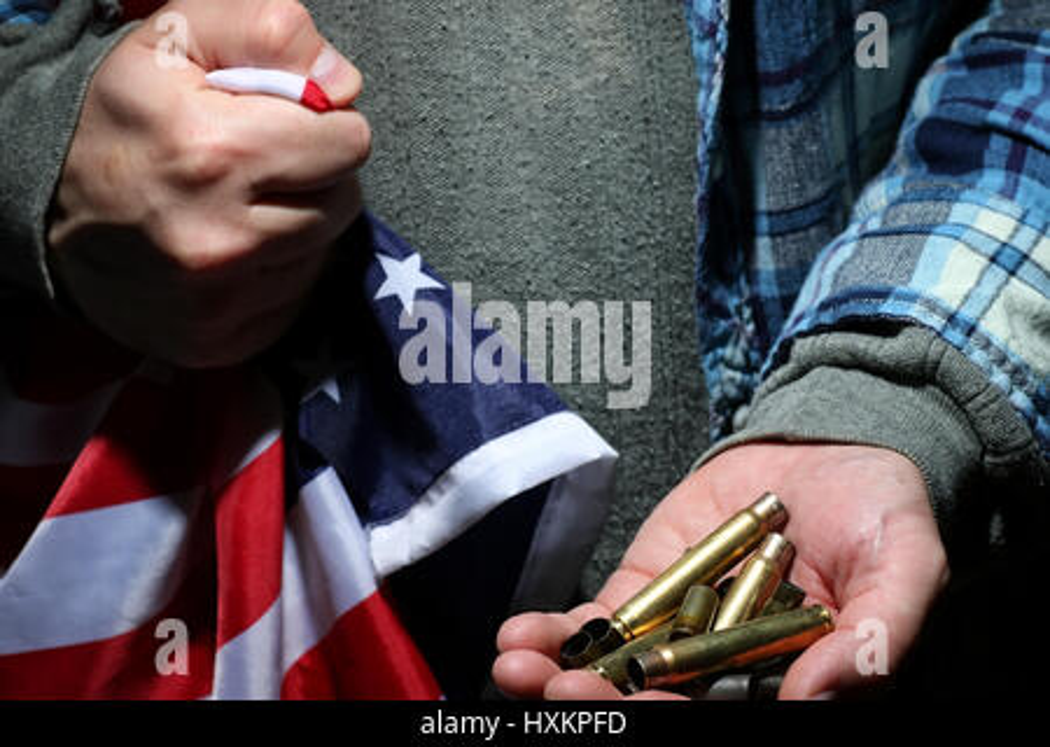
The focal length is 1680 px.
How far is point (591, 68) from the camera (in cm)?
53.7
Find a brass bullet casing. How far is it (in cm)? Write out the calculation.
Pixel: (729, 647)
Edges: (628, 675), (829, 619)
Apparent size = sqrt((829 - 628)^2 + (675 - 619)^2) = 209 px
Actual size ≈ 5.8 cm
Distance from the camera = focal length * actual size / apparent size = 1680 * 5.8 / 209 = 46.6 cm
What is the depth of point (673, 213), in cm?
54.9
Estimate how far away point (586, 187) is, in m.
0.543
